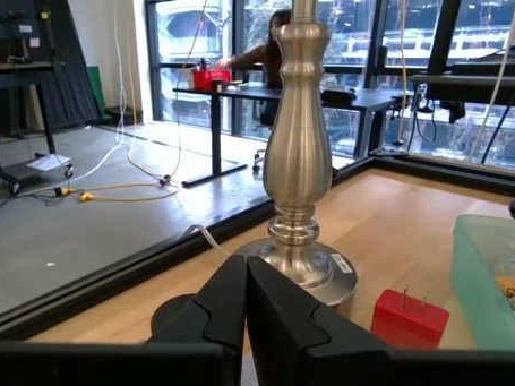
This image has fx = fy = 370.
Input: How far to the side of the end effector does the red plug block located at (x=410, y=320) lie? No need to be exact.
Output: About 14 centimeters to the right.
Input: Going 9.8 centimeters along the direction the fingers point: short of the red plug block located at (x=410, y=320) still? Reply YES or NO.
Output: YES
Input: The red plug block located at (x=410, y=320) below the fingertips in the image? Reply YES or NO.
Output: YES.
